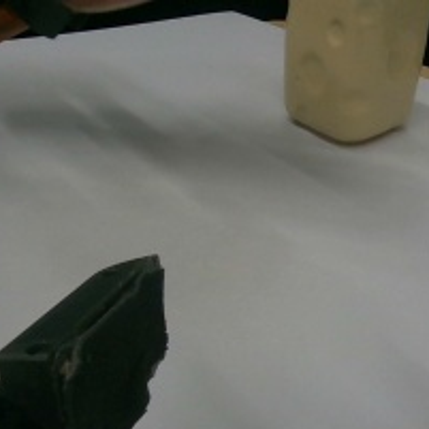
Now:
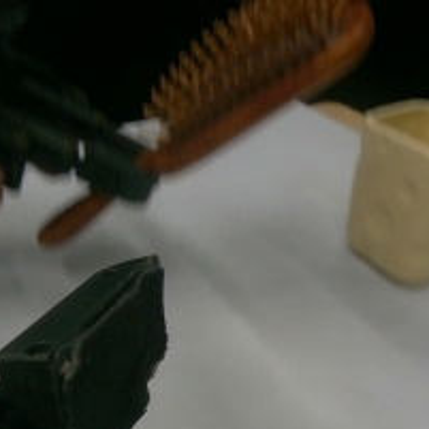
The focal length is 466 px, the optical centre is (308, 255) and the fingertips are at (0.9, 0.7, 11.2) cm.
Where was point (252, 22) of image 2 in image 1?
out of view
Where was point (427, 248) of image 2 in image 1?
[363, 95]
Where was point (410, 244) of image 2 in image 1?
[345, 92]
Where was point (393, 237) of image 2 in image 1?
[328, 89]
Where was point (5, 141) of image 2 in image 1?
out of view
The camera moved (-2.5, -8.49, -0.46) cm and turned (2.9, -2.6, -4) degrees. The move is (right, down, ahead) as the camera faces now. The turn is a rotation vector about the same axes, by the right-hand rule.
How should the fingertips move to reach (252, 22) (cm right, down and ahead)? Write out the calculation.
Same point in image 1: out of view, so can't triangulate
Depth by eye ≈ 21.4 cm
Right of the camera = (x - centre x) × depth / focal length = (252 - 308) × 21.4 / 466 = -2.6 cm
Down from the camera = (y - centre y) × depth / focal length = (22 - 255) × 21.4 / 466 = -10.7 cm
Offset = (right, down, depth) - fingertips = (-2.6, -10.7, 21.4) - (0.9, 0.7, 11.2) = (-3.5, -11.4, 10.2) cm
Between the fingers? no
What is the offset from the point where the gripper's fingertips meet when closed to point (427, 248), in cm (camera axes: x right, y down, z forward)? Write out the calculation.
Same point in image 1: (363, 95)
Lens distortion: small
Corrected for the turn = (363, 95) rotated by (-2.9, 2.6, 4) degrees = (394, 125)
Parallax in y = 125 - 248 = -123 px
Pixels from centre = 125 - 255 = -130 px
Depth = (focal length × move down - pixels from centre × move ahead) / parallax = (466 × (-8.49) - (-130) × (-0.46)) / (-123) = (-3956.34 - 59.8) / (-123) = -4016.14 / (-123) = 32.7 cm
Right of the camera = (x - centre x) × depth / focal length = (427 - 308) × 32.7 / 466 = 8.4 cm
Down from the camera = (y - centre y) × depth / focal length = (248 - 255) × 32.7 / 466 = -0.5 cm
Offset = (right, down, depth) - fingertips = (8.4, -0.5, 32.7) - (0.9, 0.7, 11.2) = (7.5, -1.2, 21.5) cm
Between the fingers? no
